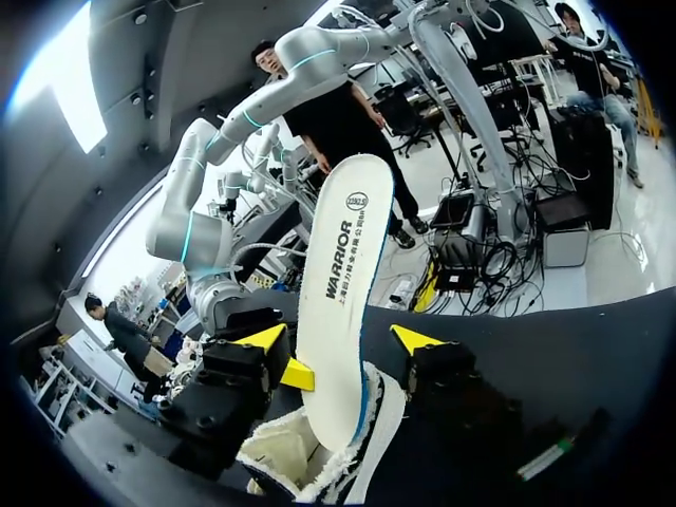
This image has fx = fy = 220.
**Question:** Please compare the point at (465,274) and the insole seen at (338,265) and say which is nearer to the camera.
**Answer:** insole seen at (338,265)

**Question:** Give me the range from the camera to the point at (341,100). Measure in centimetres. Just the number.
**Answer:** 110.2

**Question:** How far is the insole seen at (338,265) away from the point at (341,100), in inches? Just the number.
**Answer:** 51.1

